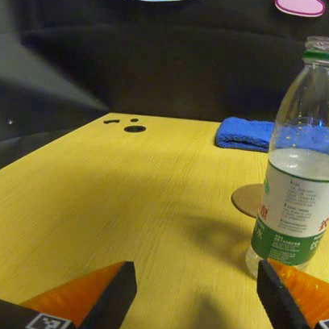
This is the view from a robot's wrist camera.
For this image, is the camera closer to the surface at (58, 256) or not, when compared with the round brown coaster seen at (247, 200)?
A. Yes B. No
A
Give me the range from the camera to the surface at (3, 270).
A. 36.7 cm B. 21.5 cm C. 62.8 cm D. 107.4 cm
B
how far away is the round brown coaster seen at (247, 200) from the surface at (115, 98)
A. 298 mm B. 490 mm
B
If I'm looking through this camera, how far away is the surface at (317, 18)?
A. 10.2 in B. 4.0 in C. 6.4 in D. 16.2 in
D
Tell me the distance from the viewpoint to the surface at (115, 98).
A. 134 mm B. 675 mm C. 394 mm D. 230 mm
B
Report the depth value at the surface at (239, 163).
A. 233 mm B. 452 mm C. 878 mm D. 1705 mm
B
